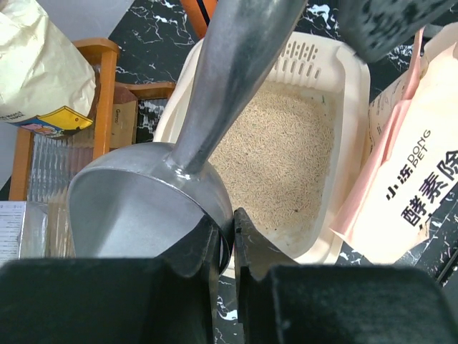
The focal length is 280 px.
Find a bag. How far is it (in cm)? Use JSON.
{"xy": [48, 79], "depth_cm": 29.0}
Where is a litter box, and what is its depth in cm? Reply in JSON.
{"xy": [320, 64], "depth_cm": 39.3}
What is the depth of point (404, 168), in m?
0.232
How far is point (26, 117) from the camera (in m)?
0.305
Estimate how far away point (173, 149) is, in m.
0.107
